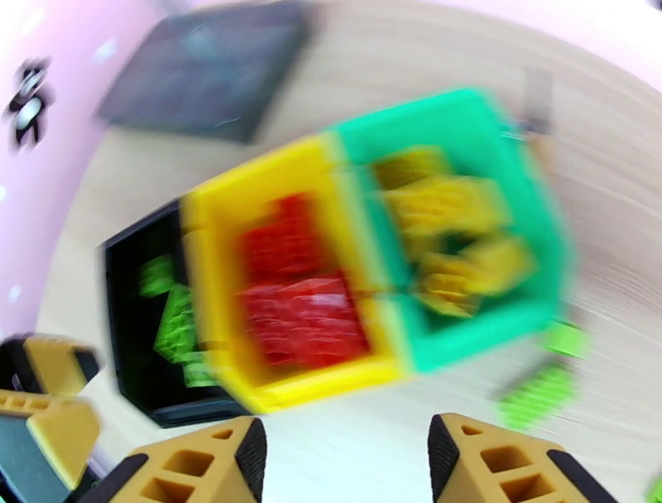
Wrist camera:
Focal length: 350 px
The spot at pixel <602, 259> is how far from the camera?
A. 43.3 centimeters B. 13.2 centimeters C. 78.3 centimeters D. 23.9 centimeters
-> D
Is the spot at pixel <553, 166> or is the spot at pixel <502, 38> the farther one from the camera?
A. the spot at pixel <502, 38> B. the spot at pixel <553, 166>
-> A
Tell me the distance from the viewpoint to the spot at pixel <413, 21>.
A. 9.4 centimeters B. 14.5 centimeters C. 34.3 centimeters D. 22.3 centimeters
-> C
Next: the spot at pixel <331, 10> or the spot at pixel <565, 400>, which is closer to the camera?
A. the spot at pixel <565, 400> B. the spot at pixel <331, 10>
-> A
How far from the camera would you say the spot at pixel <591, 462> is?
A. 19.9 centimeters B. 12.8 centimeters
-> A
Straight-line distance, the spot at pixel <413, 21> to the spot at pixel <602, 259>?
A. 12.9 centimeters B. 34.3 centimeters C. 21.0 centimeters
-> B
